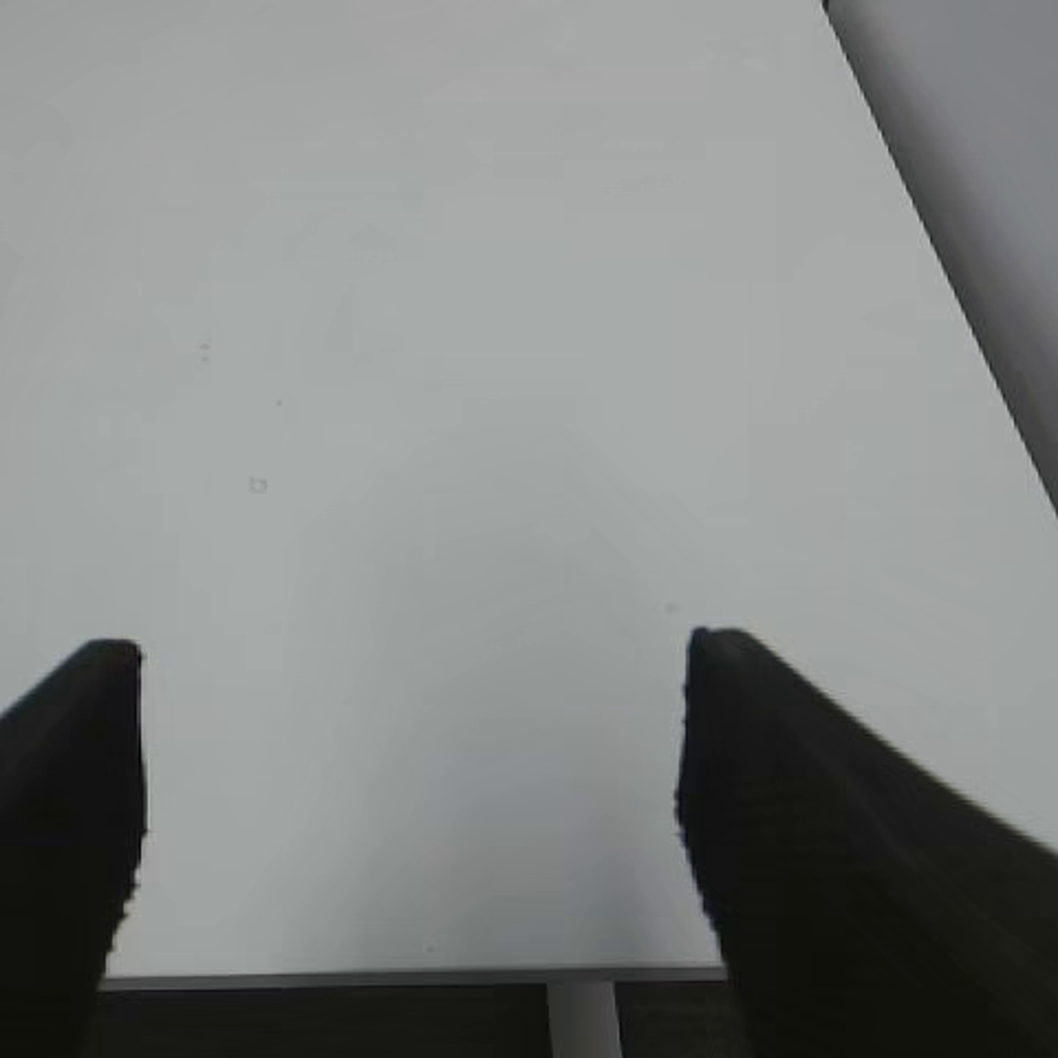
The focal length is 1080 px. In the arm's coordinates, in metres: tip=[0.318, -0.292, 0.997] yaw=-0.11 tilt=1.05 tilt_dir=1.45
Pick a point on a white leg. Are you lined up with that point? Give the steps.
White leg: at (583, 1021)
Spot straight below the gripper: below the picture
Offset right in the picture ≈ 0.060 m
Offset up in the picture ≈ 0.016 m
Picture right, in the arm's axes = (cos(yaw), sin(yaw)) = (cos(-0.11), sin(-0.11)) = (0.994, -0.110)
Picture up, in the arm's axes = (-sin(yaw), cos(yaw)) = (0.110, 0.994)
Move = offset right × picture right + offset up × picture up = 0.060 × (0.994, -0.110) + 0.016 × (0.110, 0.994) = (0.061, 0.009) m
New position = tip + move = (0.318, -0.292) + (0.061, 0.009) = (0.379, -0.283) m
Length of the move = √(0.061² + 0.009²) = 0.062 m
Lined up (within 0.02 m)? 0.062 ≥ 0.02, so no
